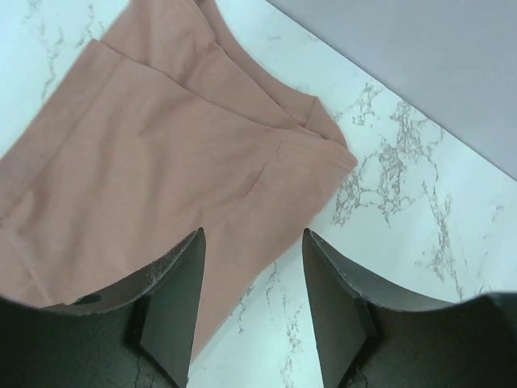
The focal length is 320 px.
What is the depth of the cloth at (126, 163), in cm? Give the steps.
Actual size ~ 22.7 cm
Edges: (50, 97), (254, 276)
Size in the image = sqrt((254 - 50)**2 + (276 - 97)**2) = 271 px
Depth = focal length * actual size / size in the image = 320 * 22.7 / 271 = 26.8 cm
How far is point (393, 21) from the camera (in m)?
0.23
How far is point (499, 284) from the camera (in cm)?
29.9
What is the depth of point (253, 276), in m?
0.27
